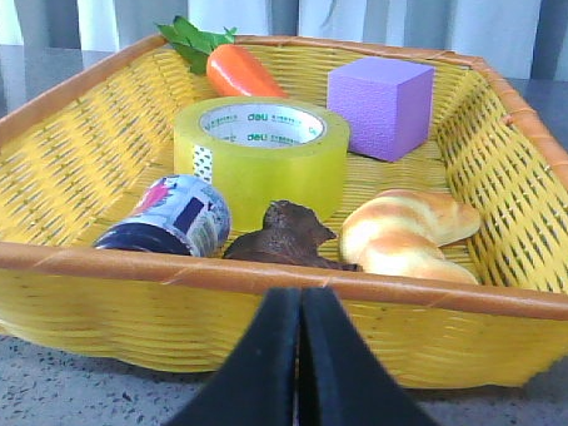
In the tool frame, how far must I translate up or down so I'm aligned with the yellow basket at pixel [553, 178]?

Down 3.5 centimetres

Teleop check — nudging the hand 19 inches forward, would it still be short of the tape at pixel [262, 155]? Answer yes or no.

No

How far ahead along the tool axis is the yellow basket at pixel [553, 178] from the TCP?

19.2 centimetres

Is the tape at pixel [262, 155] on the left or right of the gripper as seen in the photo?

Left

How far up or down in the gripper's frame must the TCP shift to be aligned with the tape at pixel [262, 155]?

Down 3.4 centimetres

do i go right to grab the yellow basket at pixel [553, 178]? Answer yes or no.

Yes

